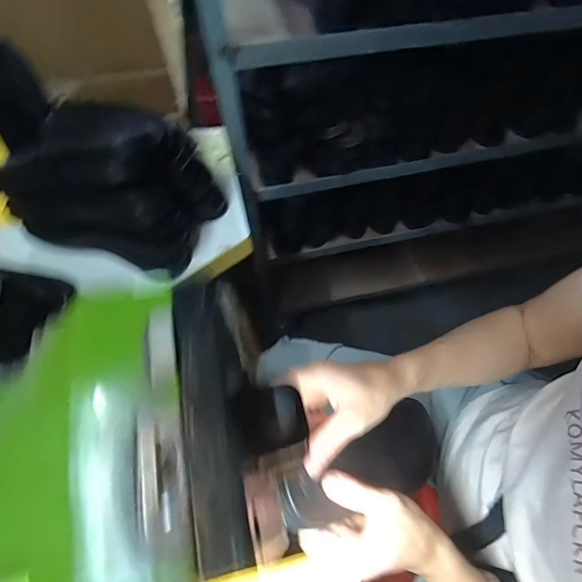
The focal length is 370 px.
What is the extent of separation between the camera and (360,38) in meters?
0.570

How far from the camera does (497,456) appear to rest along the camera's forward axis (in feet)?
1.214

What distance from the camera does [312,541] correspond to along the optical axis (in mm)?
250

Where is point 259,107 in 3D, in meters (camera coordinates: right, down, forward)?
(-0.049, -0.309, 0.685)

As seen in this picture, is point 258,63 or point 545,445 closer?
point 545,445

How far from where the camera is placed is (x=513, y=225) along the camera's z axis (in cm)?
105.9

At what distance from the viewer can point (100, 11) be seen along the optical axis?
1.826 ft

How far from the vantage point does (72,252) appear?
568 mm

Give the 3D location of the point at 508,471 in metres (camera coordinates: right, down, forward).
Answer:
(0.226, 0.188, 0.341)

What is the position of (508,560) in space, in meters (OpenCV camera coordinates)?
(0.220, 0.272, 0.321)

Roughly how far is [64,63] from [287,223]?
461 mm

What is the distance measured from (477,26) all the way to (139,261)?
23.95 inches

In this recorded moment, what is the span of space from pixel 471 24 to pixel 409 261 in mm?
685

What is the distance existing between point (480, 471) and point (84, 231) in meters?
0.578

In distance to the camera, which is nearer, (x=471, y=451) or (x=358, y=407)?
(x=358, y=407)

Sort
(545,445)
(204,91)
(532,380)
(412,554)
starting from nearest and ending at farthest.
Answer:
(412,554) → (545,445) → (532,380) → (204,91)

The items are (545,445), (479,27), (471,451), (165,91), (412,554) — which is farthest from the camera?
(165,91)

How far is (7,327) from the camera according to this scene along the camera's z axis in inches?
14.26

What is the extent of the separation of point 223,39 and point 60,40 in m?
0.228

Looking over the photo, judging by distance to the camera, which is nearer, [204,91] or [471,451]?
[471,451]

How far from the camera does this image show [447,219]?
993 mm

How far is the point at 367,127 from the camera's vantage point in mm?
715

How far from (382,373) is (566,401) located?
0.143 m
